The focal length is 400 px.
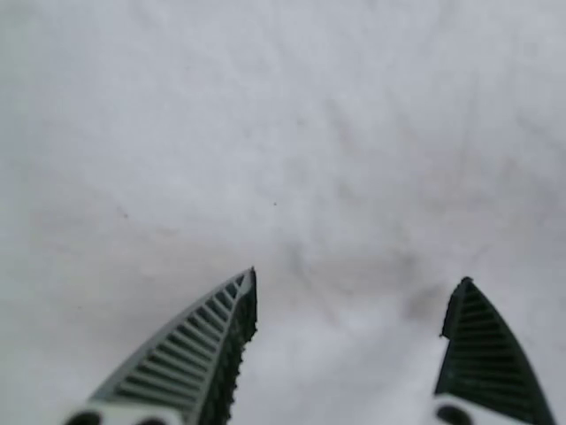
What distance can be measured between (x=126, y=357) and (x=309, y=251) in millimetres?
74

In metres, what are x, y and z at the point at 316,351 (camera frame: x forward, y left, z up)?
(0.137, -0.015, -0.049)

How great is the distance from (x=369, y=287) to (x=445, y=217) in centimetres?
3.2

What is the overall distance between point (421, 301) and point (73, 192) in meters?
0.113

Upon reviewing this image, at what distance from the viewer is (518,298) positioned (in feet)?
0.419

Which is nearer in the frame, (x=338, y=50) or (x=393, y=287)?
(x=338, y=50)

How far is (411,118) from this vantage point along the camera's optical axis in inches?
4.40

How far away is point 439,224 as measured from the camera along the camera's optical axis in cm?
12.1

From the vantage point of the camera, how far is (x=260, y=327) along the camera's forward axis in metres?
0.134

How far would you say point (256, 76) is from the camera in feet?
0.360

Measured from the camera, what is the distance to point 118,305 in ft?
0.438

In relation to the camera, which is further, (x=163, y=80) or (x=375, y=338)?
(x=375, y=338)

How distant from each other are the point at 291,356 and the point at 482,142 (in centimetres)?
9.0

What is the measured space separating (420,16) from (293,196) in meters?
0.058

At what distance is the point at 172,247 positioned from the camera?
0.414 feet

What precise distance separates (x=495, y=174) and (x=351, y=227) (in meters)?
0.043

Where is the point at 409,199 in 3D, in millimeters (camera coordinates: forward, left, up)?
(119, -40, 2)

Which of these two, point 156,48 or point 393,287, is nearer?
point 156,48

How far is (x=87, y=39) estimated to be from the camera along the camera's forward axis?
0.107m

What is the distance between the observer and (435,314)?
0.130 m

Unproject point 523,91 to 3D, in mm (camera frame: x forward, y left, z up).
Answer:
(108, -67, 31)
